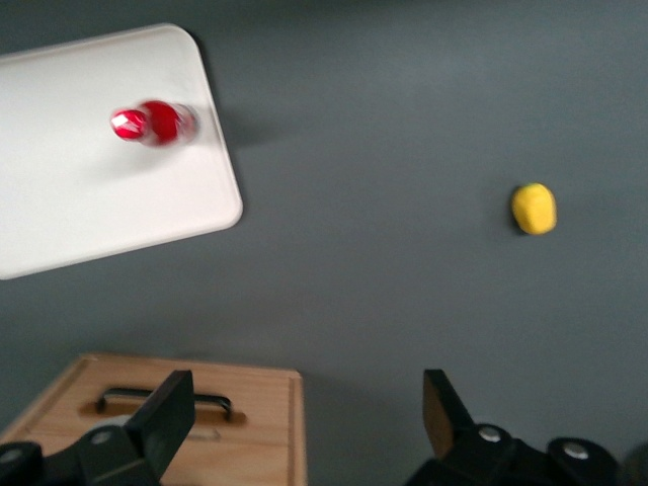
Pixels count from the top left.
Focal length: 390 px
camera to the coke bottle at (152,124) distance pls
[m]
Around 0.370 metres.

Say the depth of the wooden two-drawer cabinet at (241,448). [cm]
Around 46.8 centimetres.

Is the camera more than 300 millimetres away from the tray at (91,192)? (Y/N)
Y.

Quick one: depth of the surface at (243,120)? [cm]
Around 52.5 centimetres.

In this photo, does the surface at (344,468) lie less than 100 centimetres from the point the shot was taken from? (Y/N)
Y.

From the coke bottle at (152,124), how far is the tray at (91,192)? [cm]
Around 22.4 centimetres.

